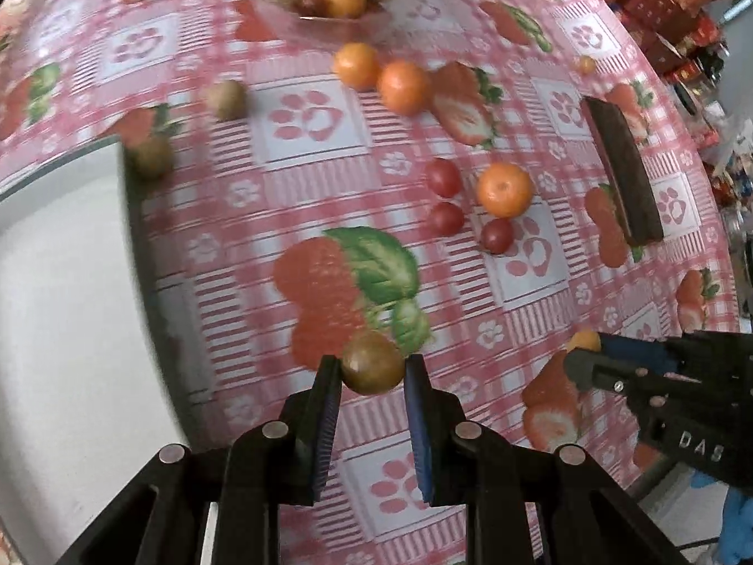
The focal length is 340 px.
Should I tell a person facing the camera to turn to their right from the small olive-brown fruit seen at (372, 362) to find the kiwi seen at (149, 156)?
Answer: Yes.
Scanning the photo from the right edge inward, does the small olive-brown fruit seen at (372, 362) show up earlier than the kiwi seen at (149, 156)?
Answer: Yes.
In a selfie-style mirrored version of this photo, is the dark rectangular tray seen at (624, 174) on the right side?
Answer: No.
